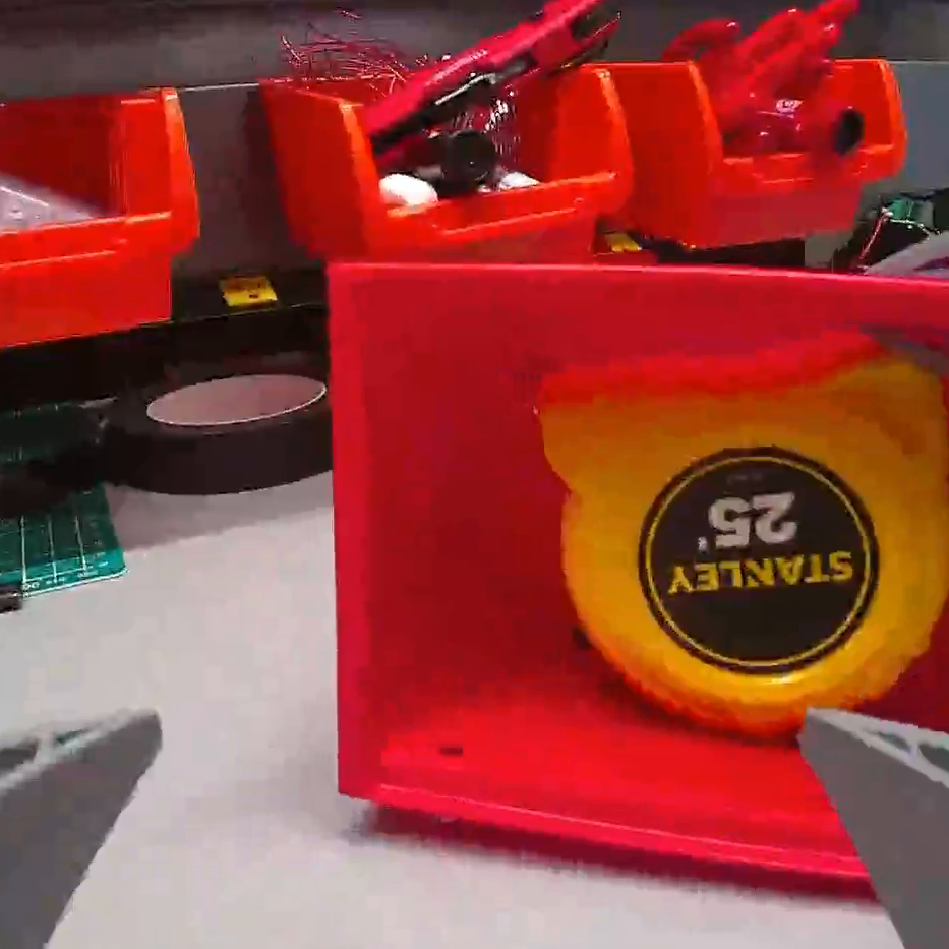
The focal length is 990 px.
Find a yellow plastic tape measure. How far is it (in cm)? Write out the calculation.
Location: (755, 521)
Edges: (735, 357), (781, 733)
Size in the image = sqrt((781 - 735)^2 + (733 - 357)^2) = 379 px
True size ≈ 7.5 cm
Depth = focal length * true size / size in the image = 990 * 7.5 / 379 = 19.6 cm
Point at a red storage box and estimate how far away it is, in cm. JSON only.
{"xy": [49, 283], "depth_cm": 28.8}
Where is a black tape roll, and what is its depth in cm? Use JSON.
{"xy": [221, 429], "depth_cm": 39.3}
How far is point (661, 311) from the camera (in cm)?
18.1
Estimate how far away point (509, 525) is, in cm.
21.1
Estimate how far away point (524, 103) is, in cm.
38.3
